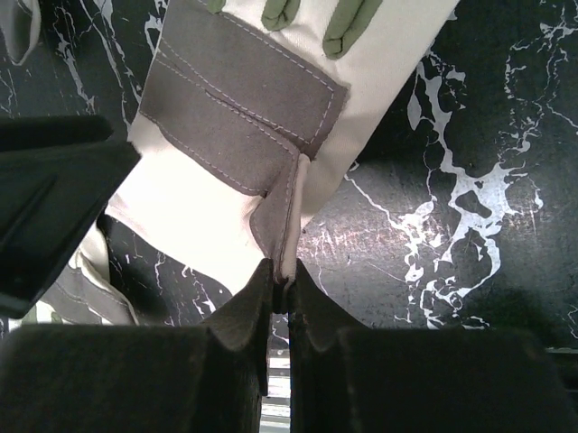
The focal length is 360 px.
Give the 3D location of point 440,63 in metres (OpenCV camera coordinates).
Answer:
(0.068, -0.071, 0.159)

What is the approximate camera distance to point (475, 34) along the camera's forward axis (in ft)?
0.494

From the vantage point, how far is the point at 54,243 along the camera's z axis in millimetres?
153

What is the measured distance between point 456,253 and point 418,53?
10.3 cm

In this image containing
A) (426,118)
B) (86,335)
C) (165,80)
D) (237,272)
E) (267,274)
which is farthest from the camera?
(237,272)

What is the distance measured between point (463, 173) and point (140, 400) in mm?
178

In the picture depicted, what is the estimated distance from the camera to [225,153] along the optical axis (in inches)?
7.19

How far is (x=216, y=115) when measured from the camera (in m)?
0.181

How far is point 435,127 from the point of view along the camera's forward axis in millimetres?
170

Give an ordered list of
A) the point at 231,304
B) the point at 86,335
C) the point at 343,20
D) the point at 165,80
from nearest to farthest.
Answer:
the point at 86,335 → the point at 231,304 → the point at 343,20 → the point at 165,80

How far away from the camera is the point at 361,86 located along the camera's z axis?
15.1 cm

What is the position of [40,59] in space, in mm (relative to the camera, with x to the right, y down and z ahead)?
(-172, -111, 242)

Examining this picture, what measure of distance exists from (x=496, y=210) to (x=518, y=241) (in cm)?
2.0

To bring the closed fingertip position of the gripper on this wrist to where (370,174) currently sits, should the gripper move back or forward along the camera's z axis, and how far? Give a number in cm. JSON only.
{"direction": "forward", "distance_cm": 4.0}

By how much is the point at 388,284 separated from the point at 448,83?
11.3 cm

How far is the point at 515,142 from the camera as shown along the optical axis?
6.30 inches

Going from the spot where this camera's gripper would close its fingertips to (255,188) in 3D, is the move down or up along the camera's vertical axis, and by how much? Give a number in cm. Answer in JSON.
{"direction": "up", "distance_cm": 3.6}

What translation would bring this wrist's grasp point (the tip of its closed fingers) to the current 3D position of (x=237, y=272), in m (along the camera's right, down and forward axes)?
(-0.033, 0.016, 0.089)

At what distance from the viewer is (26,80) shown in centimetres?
25.3

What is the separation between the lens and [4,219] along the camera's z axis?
0.448 ft

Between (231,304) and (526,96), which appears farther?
(526,96)

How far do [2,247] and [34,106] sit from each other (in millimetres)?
173

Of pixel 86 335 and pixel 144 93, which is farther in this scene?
pixel 144 93

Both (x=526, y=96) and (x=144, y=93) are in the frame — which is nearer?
(x=526, y=96)

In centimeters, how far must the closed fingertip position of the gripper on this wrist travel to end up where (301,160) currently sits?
4.7

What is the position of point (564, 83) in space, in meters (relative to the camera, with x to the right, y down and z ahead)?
(0.115, -0.057, 0.146)

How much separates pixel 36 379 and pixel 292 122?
0.147 m
